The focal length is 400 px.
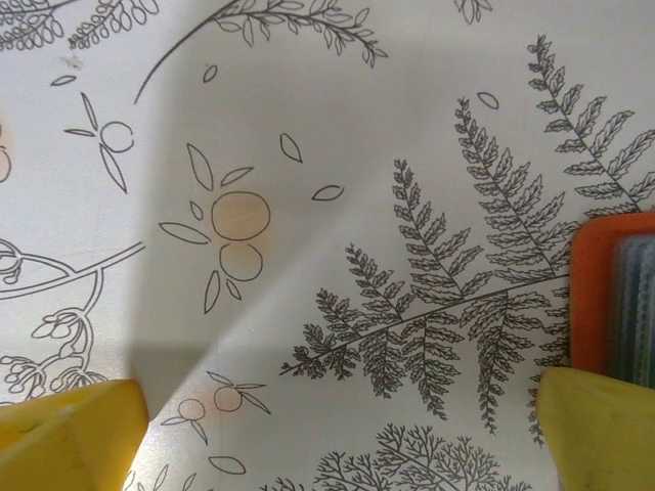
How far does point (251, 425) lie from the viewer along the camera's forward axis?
3.75 inches

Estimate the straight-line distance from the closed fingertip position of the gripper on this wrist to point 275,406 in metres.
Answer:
0.01

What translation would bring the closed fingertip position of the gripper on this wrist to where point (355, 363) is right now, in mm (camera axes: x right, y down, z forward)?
(4, -7, -1)

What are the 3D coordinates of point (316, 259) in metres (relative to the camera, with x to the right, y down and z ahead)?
(-0.003, 0.003, 0.089)

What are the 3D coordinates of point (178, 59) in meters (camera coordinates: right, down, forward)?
(-0.031, -0.038, 0.081)

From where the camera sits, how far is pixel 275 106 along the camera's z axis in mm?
83

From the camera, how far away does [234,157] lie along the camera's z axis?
8.5 cm

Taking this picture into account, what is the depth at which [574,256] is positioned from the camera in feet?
0.29

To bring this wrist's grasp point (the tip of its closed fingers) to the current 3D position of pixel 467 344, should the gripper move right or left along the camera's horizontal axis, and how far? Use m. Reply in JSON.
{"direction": "right", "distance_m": 0.030}

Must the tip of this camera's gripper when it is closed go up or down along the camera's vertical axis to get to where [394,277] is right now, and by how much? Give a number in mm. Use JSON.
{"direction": "up", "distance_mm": 27}

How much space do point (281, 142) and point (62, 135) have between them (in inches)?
1.82

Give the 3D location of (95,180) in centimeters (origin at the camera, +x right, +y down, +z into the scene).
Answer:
(-5.1, -1.4, 8.5)

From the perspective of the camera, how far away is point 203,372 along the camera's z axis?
93 millimetres

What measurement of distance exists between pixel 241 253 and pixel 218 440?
0.05 meters

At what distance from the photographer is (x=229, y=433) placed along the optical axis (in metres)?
0.10

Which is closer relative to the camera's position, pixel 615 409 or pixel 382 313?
pixel 615 409

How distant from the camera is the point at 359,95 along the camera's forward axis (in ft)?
0.27

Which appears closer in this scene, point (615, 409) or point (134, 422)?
point (615, 409)

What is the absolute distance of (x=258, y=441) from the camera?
0.10 meters

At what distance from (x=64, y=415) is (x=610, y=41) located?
130mm

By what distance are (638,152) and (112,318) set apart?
12.3 cm

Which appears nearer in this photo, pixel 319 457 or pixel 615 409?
pixel 615 409

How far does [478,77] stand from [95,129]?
0.08 metres

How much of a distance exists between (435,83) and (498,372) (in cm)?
6.8

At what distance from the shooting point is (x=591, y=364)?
9.1cm
